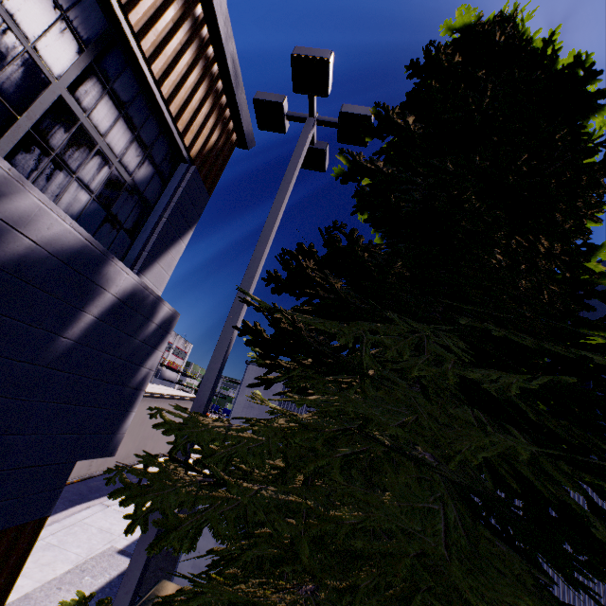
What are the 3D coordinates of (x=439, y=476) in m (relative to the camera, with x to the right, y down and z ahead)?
(1.33, 1.69, 2.95)

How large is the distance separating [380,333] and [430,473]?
4.80ft

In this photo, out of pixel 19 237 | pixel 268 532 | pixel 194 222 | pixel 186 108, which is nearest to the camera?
pixel 19 237

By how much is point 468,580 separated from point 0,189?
3368 millimetres

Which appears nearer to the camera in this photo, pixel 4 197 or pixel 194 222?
pixel 4 197

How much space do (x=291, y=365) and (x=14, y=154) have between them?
8.86 ft

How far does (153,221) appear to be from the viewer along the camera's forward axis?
119 inches

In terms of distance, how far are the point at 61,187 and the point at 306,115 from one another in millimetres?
5413

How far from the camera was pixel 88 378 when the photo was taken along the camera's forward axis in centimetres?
234

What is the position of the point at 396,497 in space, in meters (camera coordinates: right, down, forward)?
(0.72, 1.50, 2.33)

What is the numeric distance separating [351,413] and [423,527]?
95 cm

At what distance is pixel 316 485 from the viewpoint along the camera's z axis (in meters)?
2.79

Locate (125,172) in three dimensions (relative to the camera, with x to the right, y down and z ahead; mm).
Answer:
(-1545, -1133, 2637)

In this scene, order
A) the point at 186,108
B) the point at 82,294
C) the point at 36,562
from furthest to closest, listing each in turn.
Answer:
the point at 36,562
the point at 186,108
the point at 82,294

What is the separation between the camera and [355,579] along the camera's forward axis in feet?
6.25

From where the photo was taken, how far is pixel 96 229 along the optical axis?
97.8 inches

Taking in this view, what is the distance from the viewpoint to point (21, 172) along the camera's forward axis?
187 centimetres

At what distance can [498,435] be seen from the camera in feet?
8.62

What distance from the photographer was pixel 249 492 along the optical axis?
1954 millimetres

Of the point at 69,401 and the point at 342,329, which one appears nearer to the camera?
the point at 69,401

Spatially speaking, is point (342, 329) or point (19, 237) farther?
point (342, 329)

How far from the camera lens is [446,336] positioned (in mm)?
3678

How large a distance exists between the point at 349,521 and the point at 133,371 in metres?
2.24
